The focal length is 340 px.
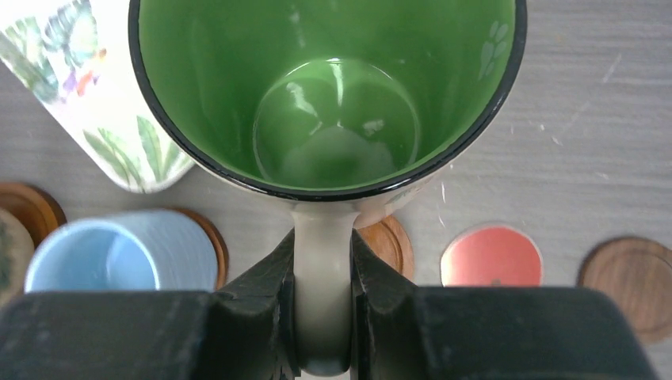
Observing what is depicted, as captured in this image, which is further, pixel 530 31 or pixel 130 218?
pixel 530 31

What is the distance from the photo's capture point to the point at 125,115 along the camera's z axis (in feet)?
1.035

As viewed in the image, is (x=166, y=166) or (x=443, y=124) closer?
(x=443, y=124)

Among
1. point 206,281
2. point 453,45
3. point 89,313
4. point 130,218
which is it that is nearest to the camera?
point 89,313

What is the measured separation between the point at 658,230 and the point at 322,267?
1.150 feet

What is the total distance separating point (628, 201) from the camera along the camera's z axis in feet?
0.971

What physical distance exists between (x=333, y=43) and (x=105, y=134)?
262mm

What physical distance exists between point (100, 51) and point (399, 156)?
0.314 metres

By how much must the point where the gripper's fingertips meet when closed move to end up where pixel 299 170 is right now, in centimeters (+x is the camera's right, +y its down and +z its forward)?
(-1.2, -3.0, 1.7)

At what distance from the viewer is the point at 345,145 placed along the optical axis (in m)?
0.170

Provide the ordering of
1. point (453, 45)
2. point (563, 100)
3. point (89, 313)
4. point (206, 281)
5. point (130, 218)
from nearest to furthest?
point (89, 313)
point (453, 45)
point (130, 218)
point (206, 281)
point (563, 100)

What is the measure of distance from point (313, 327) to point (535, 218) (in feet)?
0.924

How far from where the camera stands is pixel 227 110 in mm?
139

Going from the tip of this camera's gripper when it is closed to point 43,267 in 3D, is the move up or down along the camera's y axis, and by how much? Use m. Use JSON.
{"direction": "down", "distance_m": 0.030}

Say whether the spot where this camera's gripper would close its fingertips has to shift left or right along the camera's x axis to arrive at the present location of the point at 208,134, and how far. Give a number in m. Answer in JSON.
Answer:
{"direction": "left", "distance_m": 0.037}

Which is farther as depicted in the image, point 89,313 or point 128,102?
point 128,102

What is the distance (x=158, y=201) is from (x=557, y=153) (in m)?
0.363

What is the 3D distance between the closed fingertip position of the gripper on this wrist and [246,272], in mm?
60

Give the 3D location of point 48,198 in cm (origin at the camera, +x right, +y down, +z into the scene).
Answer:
(-26.5, 0.4, 31.7)

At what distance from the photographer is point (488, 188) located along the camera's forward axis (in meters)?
0.302

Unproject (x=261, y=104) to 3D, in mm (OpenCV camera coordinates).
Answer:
(-34, -43, 166)

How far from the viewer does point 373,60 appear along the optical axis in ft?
0.539

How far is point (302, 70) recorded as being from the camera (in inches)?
6.70

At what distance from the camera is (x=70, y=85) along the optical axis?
31.8cm

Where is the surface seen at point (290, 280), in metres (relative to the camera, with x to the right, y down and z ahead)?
(-0.011, 0.023, 0.090)

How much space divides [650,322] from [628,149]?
148 mm

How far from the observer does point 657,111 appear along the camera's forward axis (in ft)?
0.976
